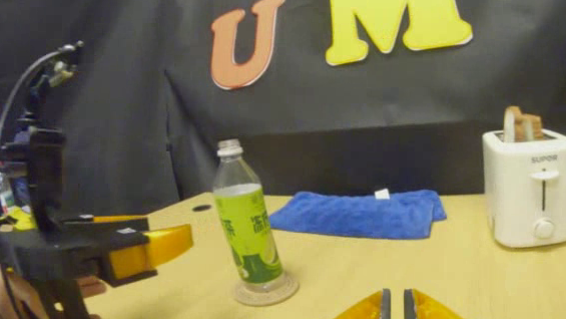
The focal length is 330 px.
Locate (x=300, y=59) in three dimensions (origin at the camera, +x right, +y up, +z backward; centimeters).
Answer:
(3.5, 32.1, -90.7)

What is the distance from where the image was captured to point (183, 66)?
1350mm

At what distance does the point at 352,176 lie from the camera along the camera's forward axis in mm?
839

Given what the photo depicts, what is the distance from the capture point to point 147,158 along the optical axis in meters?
1.36

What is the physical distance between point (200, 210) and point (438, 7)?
0.86 meters

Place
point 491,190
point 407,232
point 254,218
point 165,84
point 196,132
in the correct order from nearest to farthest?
1. point 254,218
2. point 491,190
3. point 407,232
4. point 196,132
5. point 165,84

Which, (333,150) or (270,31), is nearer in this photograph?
(333,150)

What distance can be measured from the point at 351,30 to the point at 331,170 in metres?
0.42

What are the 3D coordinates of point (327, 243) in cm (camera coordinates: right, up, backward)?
(7.1, -16.0, -54.3)

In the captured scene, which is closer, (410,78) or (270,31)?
(410,78)

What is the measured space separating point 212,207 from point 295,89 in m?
0.45

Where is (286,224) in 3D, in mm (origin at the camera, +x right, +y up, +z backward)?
(3, -146, -660)

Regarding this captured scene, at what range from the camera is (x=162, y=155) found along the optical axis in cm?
145.2

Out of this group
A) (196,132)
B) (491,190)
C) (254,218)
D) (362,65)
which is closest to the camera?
(254,218)

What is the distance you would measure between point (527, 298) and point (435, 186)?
475 millimetres

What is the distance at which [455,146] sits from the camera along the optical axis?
25.35 inches

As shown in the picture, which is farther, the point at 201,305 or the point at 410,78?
the point at 410,78

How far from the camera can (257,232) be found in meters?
0.37

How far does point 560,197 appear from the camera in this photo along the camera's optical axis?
314 mm

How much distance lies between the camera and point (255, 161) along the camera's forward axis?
1061mm

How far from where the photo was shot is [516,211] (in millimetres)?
353

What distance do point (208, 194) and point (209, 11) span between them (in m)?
0.82

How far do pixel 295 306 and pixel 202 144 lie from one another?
3.307 ft
